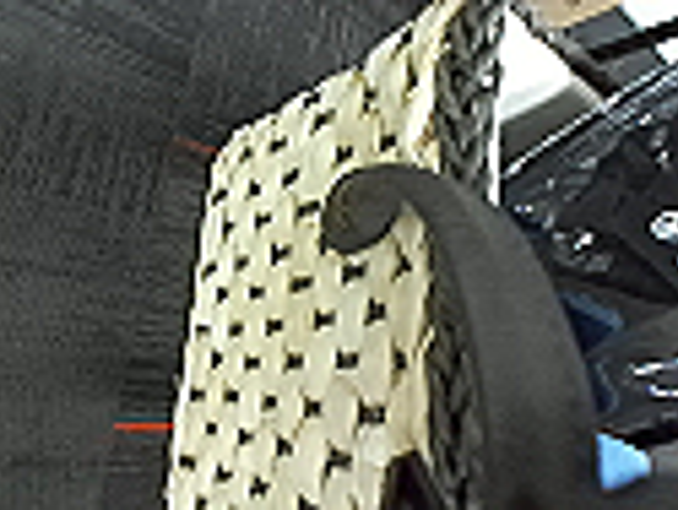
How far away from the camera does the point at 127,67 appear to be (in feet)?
1.813

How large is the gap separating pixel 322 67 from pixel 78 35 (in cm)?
32.6

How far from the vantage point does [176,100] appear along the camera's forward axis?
585 mm

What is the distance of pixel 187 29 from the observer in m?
0.598

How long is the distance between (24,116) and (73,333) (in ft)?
0.721

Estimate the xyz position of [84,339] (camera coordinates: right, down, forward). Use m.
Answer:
(-0.264, 0.087, 0.509)

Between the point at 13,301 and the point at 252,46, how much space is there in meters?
0.417

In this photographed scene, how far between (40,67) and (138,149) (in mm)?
115

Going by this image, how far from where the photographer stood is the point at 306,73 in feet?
2.321

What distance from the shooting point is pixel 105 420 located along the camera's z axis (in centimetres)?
51.7

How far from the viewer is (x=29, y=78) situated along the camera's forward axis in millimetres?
494

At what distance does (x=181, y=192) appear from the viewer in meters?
0.582

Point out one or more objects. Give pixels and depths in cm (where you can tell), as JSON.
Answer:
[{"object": "basket", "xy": [301, 339]}, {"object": "floor", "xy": [29, 273], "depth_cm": 48.4}]

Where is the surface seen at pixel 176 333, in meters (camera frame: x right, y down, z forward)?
(-0.189, 0.092, 0.569)

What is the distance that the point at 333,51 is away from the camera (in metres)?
0.739
